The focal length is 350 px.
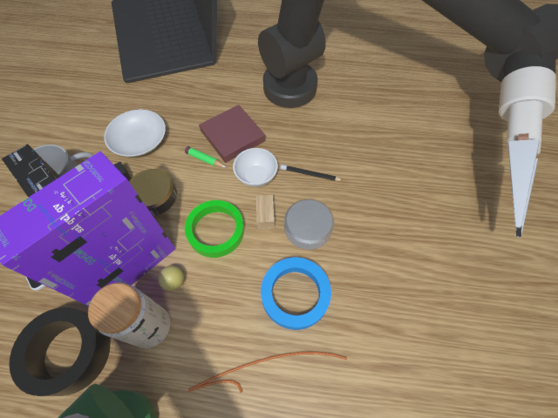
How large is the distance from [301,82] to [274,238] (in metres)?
0.342

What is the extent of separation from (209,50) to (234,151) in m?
0.311

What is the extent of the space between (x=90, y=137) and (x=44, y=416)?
1.642 feet

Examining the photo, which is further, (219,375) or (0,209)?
(0,209)

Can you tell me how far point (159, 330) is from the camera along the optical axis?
0.502 meters

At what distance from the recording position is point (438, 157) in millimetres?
702

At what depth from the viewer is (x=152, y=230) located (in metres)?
0.520

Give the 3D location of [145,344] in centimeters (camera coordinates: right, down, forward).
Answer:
(-19.0, 19.3, 50.1)

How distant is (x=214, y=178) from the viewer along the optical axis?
0.678m

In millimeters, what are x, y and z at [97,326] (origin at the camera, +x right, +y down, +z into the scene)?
(-213, 138, 413)

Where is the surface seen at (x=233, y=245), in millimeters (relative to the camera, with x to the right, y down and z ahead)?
(-77, 61, 590)

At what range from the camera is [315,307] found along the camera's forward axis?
539mm

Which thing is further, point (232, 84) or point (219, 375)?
point (232, 84)

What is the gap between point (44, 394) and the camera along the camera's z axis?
46.3 cm

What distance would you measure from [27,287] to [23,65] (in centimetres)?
55.9

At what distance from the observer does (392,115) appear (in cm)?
75.4

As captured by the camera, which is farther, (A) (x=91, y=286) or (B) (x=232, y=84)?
(B) (x=232, y=84)

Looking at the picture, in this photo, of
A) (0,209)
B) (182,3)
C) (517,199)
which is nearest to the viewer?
(517,199)

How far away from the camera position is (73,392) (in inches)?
19.61

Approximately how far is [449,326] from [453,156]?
1.109ft

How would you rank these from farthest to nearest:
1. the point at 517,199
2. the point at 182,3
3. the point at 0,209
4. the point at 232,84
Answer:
the point at 182,3 → the point at 232,84 → the point at 0,209 → the point at 517,199

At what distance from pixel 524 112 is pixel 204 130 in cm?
54.2

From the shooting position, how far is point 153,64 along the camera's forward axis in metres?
0.810
